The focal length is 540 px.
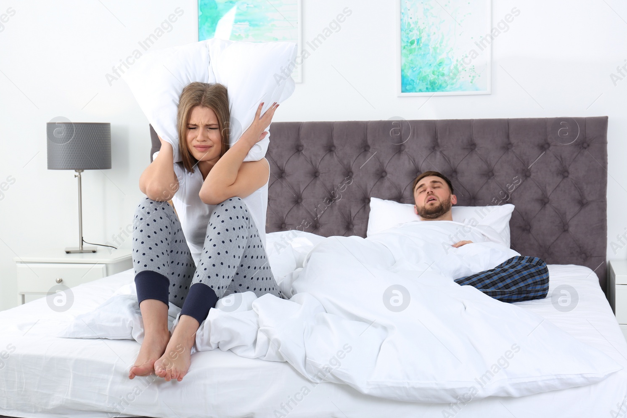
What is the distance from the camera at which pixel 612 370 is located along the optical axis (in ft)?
3.57

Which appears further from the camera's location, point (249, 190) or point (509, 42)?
point (509, 42)

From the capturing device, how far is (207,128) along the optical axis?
149cm

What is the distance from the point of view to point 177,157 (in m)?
1.53

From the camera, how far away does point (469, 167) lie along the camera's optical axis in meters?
2.36

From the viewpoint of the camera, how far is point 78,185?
107 inches

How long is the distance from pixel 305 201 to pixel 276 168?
8.1 inches

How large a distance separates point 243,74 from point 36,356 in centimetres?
91

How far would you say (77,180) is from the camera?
2.80 metres

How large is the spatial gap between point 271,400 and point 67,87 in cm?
227

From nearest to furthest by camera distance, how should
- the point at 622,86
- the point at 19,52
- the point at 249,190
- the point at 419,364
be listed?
the point at 419,364 → the point at 249,190 → the point at 622,86 → the point at 19,52

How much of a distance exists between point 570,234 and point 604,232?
138 mm

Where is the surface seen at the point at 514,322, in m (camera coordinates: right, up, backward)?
(0.45, -0.25, -1.19)

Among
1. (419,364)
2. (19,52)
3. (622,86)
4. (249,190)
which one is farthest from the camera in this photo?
(19,52)

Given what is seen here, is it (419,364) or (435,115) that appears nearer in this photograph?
(419,364)

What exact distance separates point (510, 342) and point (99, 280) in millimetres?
1527

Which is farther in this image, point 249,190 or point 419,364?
point 249,190

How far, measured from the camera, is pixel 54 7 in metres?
2.75

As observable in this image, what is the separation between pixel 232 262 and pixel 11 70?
226 cm

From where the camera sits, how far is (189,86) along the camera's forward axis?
154 cm

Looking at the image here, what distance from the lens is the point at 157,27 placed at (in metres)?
2.67

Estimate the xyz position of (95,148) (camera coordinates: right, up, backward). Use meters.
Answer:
(-1.03, 0.28, -2.53)

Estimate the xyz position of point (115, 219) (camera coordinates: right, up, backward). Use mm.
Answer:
(-1036, -54, -2797)
